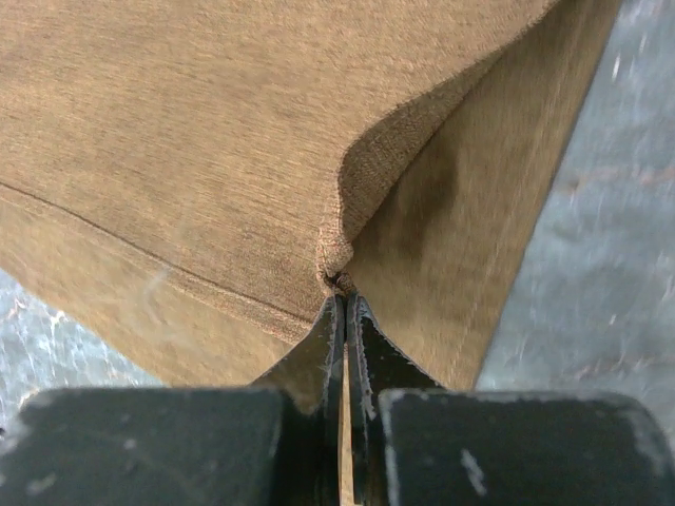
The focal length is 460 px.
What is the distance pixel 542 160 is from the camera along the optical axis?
0.468 ft

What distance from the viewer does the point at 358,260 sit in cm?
17.4

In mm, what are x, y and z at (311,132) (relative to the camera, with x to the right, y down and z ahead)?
(-10, -48, 182)

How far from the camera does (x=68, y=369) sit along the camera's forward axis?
0.305m

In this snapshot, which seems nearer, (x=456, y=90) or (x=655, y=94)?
(x=655, y=94)

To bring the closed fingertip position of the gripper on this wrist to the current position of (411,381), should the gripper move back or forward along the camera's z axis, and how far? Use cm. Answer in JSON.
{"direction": "back", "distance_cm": 6.9}

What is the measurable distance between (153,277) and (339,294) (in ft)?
0.441

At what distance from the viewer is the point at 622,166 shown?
13.2 cm

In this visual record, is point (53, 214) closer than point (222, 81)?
No

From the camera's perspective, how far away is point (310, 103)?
181 mm

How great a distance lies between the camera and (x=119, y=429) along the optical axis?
0.033 m

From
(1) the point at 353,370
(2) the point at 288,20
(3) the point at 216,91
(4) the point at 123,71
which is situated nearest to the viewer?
(1) the point at 353,370

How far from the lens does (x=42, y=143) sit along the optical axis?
27.1 centimetres

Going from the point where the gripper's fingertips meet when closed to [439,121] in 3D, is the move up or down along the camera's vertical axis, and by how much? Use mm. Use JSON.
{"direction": "up", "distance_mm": 62}

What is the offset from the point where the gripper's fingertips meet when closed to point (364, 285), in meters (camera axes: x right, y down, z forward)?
(0.007, -0.005, 0.025)

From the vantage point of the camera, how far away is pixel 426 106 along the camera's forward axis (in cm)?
14.9

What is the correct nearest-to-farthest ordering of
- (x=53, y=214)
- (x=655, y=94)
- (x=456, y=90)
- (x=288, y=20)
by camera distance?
(x=655, y=94), (x=456, y=90), (x=288, y=20), (x=53, y=214)

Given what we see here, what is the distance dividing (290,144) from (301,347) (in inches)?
4.28

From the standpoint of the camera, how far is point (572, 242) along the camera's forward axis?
0.141m

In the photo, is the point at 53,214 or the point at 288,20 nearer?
the point at 288,20

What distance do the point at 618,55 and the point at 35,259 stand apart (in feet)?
1.119

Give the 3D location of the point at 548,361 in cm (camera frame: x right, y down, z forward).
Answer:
(7.0, 3.6, 14.8)

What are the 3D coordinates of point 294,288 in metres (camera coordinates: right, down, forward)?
(-0.017, 0.015, 0.188)

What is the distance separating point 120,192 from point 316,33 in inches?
5.25

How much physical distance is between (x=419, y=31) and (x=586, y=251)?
3.67 inches

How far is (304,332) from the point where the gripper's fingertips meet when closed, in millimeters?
46
